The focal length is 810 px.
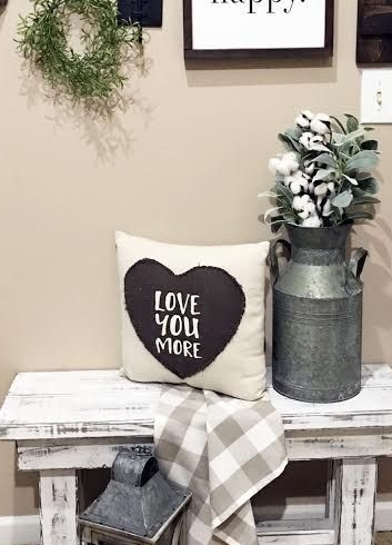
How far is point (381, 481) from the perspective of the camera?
205cm

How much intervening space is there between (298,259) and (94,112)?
0.55m

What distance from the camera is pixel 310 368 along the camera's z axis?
1741 mm

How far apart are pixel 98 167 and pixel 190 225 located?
25cm

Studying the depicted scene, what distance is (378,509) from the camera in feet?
6.72

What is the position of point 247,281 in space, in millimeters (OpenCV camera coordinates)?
(108, 19, 1719)

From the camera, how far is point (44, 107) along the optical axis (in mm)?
1771

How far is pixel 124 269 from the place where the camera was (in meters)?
1.78

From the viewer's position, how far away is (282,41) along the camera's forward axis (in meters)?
1.73

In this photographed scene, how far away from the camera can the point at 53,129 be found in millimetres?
1784

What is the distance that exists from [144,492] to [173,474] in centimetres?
13

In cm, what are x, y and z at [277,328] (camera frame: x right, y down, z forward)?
(18, 12, 178)

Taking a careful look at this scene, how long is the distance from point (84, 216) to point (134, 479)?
59 cm

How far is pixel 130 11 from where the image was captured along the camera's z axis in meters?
1.71

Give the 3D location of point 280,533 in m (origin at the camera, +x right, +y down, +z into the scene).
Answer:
(0.19, 0.59, 1.88)

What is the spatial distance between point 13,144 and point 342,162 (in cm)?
72

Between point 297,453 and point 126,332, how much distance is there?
0.45m

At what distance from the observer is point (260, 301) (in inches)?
68.5
